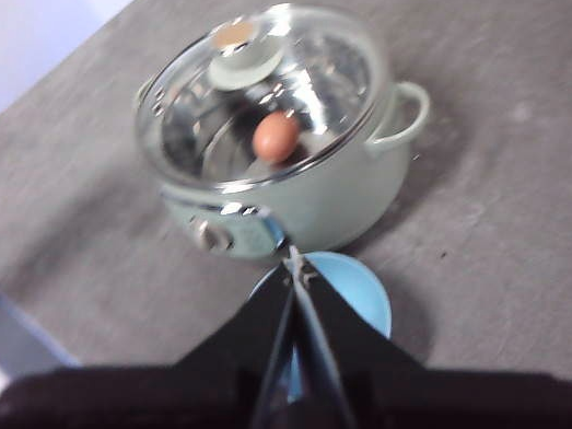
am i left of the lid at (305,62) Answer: yes
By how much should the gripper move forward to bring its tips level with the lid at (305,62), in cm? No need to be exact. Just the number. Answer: 40
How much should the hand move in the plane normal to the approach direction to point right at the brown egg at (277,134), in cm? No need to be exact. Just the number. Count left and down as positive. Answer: [2, 6]
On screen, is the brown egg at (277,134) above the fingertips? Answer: yes
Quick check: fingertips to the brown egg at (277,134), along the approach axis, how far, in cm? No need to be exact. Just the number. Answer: 34
